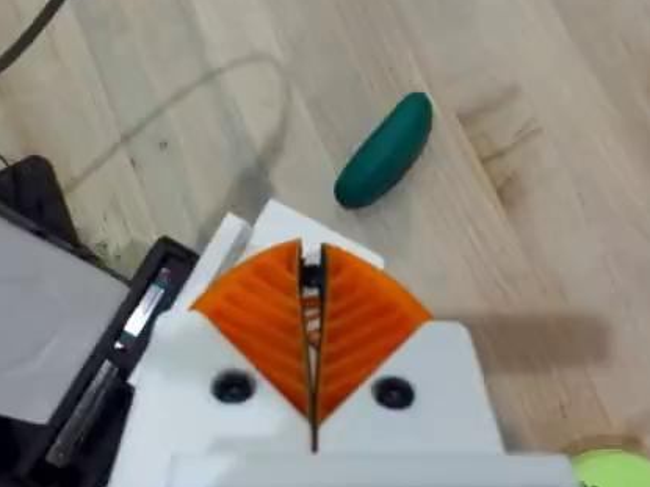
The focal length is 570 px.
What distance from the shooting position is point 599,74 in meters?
0.389

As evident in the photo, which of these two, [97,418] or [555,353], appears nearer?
[97,418]

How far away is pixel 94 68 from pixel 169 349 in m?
0.381

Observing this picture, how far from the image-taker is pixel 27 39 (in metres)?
0.294

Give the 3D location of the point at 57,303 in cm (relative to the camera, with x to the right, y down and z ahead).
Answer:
(-8.7, 1.9, 18.4)

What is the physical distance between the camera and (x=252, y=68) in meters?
0.421

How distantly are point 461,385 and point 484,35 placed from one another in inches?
13.55

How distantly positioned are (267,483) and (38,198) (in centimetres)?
39.7

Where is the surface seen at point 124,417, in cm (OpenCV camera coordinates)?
(-7.8, 6.8, 22.1)

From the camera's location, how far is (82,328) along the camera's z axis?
0.636 feet

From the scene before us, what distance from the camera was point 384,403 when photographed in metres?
0.114

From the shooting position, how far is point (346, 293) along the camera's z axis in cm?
14.6

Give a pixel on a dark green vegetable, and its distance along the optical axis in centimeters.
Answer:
(386, 152), 36.9 centimeters

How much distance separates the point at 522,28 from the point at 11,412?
0.380m

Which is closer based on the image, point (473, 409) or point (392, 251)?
point (473, 409)

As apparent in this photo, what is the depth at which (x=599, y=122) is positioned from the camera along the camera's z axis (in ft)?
1.265

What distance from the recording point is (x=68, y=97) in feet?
1.438

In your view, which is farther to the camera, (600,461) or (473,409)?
(600,461)
